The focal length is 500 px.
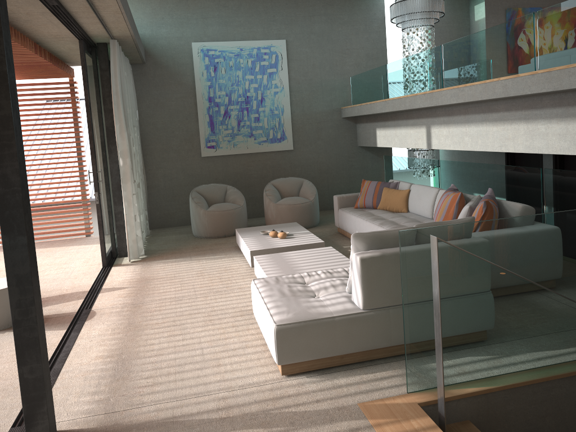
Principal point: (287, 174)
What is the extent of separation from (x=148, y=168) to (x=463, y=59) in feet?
18.4

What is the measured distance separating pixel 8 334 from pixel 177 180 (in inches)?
190

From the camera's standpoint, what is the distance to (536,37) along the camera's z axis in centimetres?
982

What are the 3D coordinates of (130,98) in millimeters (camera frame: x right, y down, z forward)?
(-2485, -1203, 7857)

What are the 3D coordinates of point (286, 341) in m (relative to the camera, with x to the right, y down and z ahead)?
(-0.01, 1.07, 3.18)

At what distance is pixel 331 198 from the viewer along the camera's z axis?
381 inches

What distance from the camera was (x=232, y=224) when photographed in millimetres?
7821

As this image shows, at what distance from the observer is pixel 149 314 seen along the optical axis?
15.0 ft

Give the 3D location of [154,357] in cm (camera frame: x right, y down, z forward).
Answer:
(-99, 136, 368)

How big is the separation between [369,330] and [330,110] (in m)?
6.67

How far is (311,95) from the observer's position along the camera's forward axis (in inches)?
372

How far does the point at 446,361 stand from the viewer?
9.80 feet

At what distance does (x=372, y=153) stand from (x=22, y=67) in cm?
620

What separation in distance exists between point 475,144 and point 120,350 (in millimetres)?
4420

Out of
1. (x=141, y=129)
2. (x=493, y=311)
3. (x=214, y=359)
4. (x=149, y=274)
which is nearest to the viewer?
(x=493, y=311)

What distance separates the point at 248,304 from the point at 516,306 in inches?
95.4

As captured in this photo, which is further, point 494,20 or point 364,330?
point 494,20

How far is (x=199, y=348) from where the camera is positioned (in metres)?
3.78

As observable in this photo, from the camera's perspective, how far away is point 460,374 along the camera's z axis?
3.01 m

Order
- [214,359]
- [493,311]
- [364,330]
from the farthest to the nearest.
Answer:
1. [214,359]
2. [364,330]
3. [493,311]

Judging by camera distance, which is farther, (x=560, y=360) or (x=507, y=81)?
(x=507, y=81)

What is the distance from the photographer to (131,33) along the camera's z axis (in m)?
6.25

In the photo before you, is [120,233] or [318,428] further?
[120,233]
